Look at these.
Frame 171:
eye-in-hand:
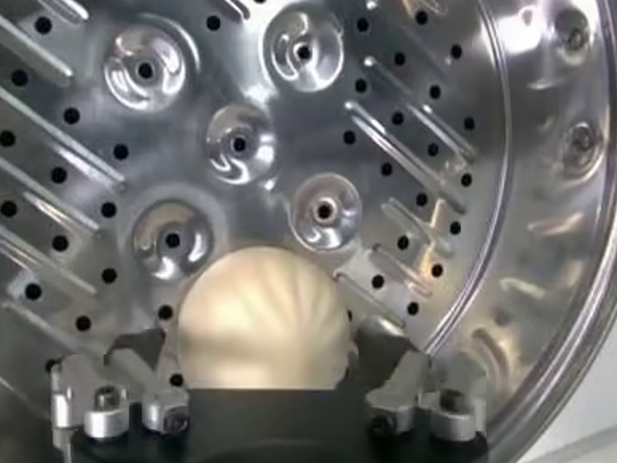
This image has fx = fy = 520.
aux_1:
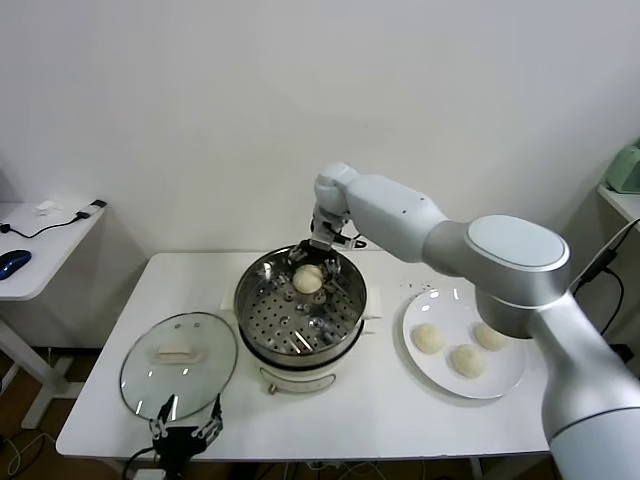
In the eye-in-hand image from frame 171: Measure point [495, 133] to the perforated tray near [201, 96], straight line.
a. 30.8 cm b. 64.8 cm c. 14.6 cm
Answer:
c. 14.6 cm
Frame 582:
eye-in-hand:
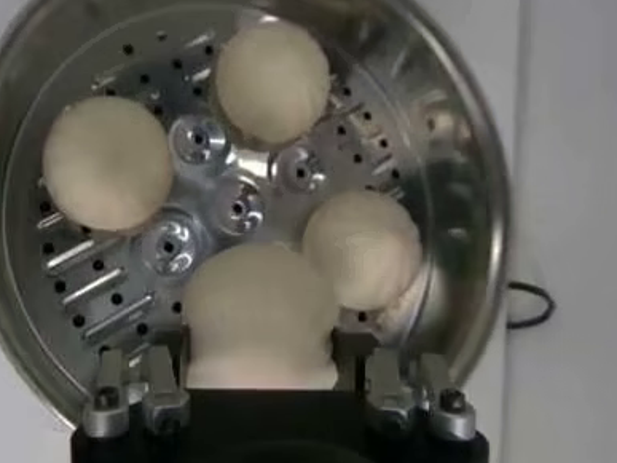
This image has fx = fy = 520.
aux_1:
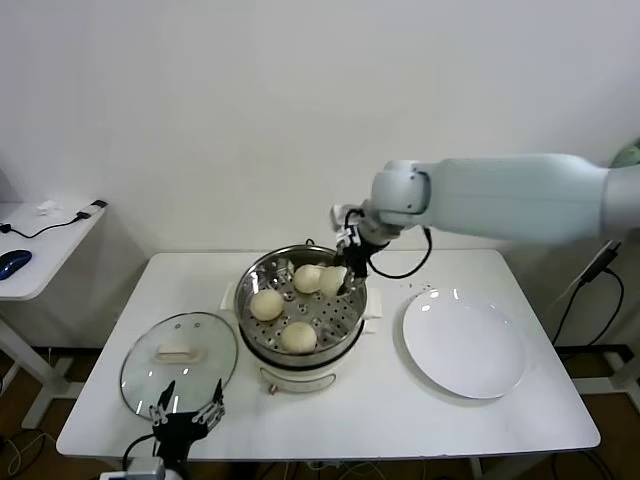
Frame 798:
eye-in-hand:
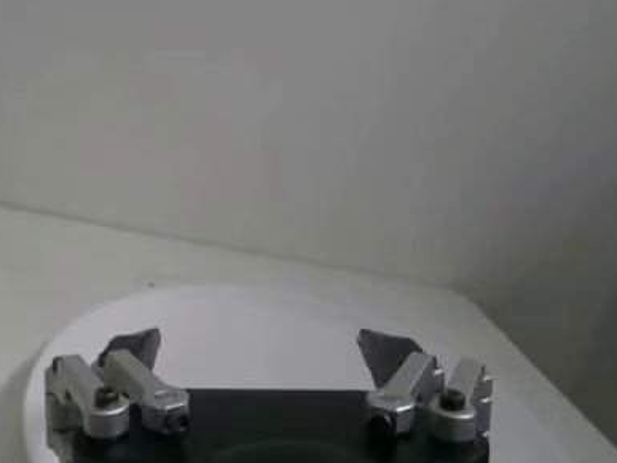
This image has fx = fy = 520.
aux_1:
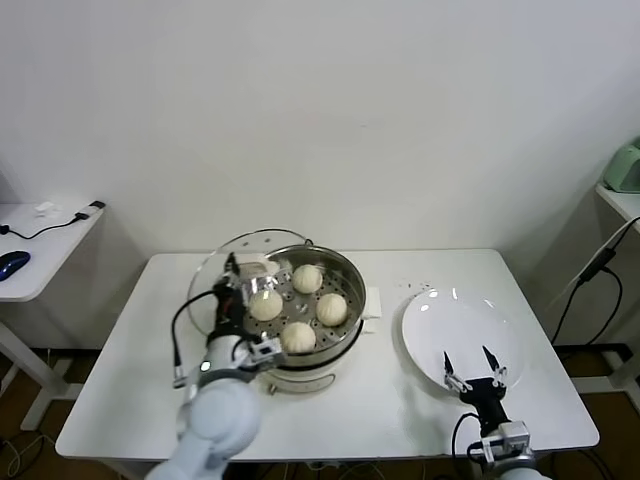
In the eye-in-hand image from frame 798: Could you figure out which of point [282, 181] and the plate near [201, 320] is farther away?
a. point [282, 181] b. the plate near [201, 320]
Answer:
a. point [282, 181]
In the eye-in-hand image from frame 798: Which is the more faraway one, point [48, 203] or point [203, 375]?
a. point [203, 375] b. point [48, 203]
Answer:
b. point [48, 203]
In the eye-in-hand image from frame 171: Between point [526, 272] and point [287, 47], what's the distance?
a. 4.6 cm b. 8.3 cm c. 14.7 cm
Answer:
c. 14.7 cm
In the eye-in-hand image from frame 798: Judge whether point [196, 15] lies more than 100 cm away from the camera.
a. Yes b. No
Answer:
b. No
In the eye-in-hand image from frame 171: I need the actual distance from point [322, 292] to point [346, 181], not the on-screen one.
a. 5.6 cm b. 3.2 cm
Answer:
a. 5.6 cm
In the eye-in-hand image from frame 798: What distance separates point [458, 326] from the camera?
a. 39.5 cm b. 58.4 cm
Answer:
b. 58.4 cm
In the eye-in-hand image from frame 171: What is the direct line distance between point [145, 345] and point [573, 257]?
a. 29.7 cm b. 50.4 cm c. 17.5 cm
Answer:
c. 17.5 cm
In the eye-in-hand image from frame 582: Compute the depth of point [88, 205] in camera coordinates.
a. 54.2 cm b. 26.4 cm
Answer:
b. 26.4 cm
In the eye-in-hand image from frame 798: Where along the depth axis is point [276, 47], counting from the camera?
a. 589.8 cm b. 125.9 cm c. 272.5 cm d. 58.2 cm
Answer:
d. 58.2 cm
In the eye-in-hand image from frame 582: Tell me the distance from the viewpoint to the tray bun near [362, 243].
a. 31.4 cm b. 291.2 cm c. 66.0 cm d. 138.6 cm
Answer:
a. 31.4 cm
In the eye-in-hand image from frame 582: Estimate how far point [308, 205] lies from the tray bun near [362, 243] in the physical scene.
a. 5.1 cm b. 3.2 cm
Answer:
a. 5.1 cm
